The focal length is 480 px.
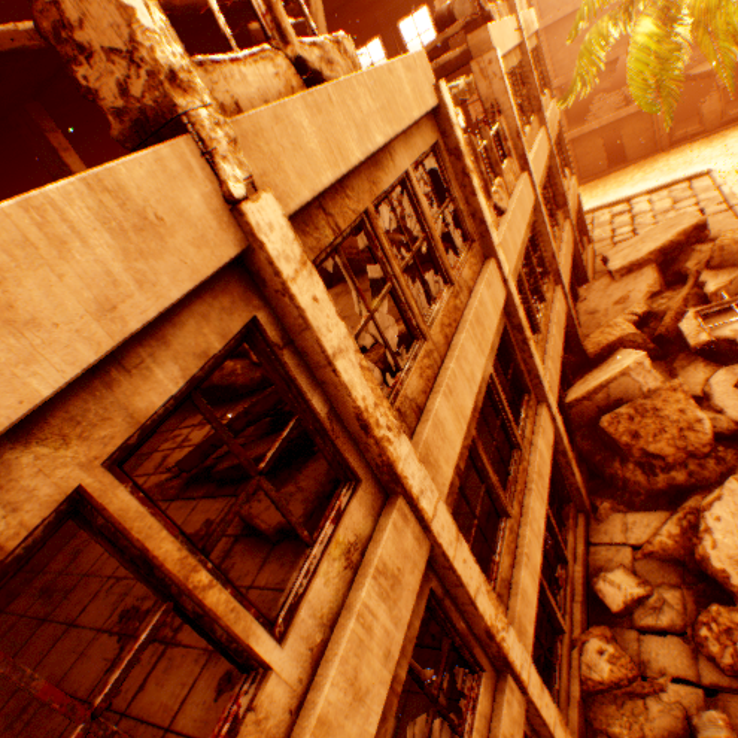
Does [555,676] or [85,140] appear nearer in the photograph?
[555,676]

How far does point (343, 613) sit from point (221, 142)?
10.4 ft

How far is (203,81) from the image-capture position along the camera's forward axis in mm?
3203

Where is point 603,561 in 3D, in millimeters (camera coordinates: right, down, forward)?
(4692, 3873, 9302)

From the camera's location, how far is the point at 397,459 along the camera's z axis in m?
3.93

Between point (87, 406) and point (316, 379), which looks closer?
point (87, 406)

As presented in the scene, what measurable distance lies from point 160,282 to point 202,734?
2.93 m

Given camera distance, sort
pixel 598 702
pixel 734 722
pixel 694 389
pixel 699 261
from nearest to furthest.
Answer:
pixel 734 722
pixel 598 702
pixel 694 389
pixel 699 261

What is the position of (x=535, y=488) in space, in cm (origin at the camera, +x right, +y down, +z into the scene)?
(266, 191, 747)

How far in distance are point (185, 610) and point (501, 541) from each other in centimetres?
486

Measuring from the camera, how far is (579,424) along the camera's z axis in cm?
1126

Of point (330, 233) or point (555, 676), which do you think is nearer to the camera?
point (330, 233)

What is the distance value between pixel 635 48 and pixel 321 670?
19.0m

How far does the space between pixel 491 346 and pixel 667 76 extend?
48.5 ft

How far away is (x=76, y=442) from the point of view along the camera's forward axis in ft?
6.83

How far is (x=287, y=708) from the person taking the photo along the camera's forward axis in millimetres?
2711

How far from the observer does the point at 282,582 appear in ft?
12.8

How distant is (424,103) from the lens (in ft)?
20.7

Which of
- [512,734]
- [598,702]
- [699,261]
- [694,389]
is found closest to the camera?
[512,734]

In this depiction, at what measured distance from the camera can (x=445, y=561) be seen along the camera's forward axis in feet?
14.4

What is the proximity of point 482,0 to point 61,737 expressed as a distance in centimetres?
1469

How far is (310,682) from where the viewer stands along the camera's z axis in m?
2.91

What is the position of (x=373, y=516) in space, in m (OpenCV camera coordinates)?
(0.04, 1.22, 3.83)
